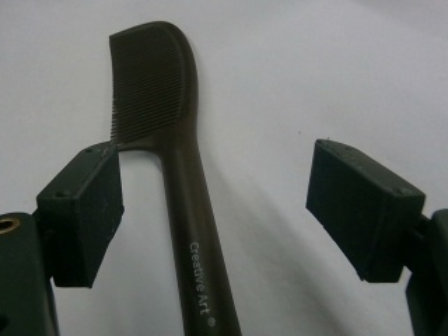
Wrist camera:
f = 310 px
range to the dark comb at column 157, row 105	16.1 cm
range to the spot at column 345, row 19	19.4 cm
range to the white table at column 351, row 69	17.2 cm
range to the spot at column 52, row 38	21.5 cm
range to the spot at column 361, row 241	8.1 cm
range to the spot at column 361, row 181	8.0 cm
